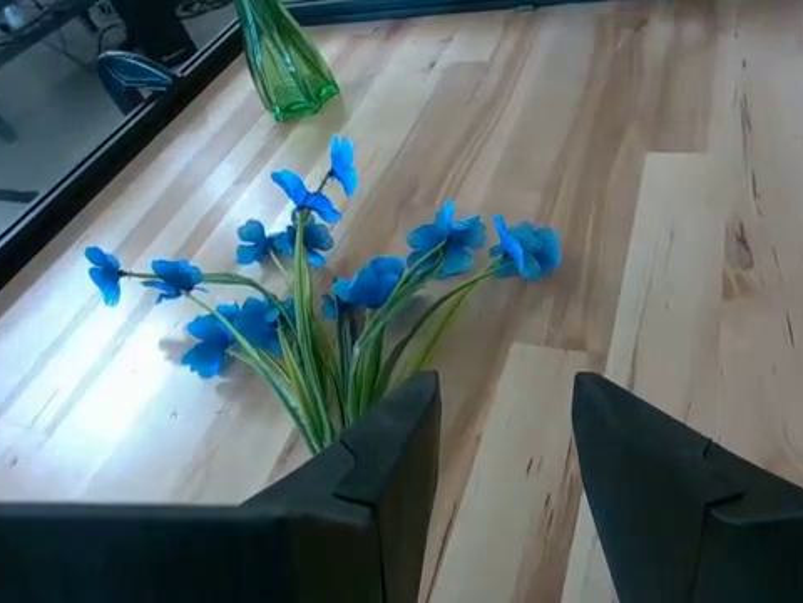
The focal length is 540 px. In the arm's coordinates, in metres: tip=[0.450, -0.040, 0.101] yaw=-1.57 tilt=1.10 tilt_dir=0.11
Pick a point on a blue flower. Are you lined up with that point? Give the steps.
Blue flower: at (104, 270)
Spot straight below the gripper: (561, 566)
Error right in the picture ~ -0.222 m
Error up in the picture ~ 0.149 m
Picture right, in the arm's axes = (cos(yaw), sin(yaw)) = (cos(-1.57), sin(-1.57)) = (0.001, -1.000)
Picture up, in the arm's axes = (-sin(yaw), cos(yaw)) = (1.000, 0.001)
Move = error right * picture right + error up * picture up = -0.222 * (0.001, -1.000) + 0.149 * (1.000, 0.001) = (0.149, 0.222) m
Target = tip + move = (0.450, -0.040) + (0.149, 0.222) = (0.599, 0.182) m
Distance to move = sqrt(0.149**2 + 0.222**2) = 0.267 m
Lined up (within 0.02 m)? 0.267 >= 0.02, so no
